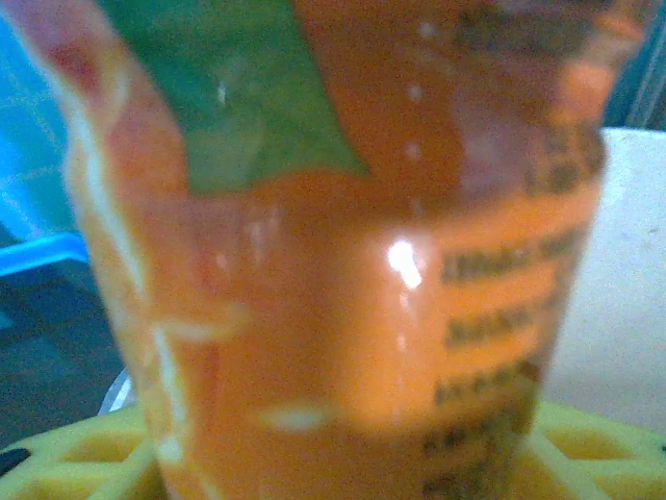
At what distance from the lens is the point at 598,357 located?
0.23 metres

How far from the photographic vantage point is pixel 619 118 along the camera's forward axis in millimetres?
273

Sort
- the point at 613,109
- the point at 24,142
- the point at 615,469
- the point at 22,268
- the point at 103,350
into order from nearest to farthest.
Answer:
the point at 615,469, the point at 24,142, the point at 22,268, the point at 613,109, the point at 103,350

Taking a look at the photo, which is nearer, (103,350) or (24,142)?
(24,142)

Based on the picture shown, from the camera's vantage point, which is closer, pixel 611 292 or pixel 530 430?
pixel 530 430

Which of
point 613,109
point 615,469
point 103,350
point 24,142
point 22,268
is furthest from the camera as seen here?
point 103,350

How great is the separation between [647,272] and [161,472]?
0.22 m

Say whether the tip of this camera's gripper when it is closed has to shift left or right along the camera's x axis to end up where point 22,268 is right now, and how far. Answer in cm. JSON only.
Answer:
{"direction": "left", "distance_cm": 18.6}

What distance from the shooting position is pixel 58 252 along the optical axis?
238 millimetres

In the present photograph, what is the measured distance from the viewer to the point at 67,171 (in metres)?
0.21

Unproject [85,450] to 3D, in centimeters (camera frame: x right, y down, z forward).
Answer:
(-4.1, 3.3, 6.7)

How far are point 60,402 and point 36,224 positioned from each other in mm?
173

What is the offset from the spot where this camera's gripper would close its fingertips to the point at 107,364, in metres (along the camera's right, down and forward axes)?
(-0.174, 0.049, 0.213)

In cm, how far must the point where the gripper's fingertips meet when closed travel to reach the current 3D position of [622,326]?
18.8

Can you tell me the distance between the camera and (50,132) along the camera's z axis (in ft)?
0.65

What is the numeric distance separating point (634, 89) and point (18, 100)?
1.144 ft

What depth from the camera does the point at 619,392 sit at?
0.22m

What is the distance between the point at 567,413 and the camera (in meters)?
0.07

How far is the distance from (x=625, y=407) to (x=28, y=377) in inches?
15.32

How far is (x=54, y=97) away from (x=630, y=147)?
255 mm

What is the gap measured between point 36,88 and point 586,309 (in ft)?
0.97

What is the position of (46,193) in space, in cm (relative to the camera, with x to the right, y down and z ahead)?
(-15.3, -3.2, 21.4)

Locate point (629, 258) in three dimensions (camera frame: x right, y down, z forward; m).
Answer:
(0.141, 0.002, 0.193)

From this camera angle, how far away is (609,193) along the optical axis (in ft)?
0.59

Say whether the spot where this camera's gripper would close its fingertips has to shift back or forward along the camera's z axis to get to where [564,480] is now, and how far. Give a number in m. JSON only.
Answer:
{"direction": "back", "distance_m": 0.038}

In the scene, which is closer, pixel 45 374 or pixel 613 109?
pixel 613 109

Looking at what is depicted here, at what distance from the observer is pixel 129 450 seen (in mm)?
70
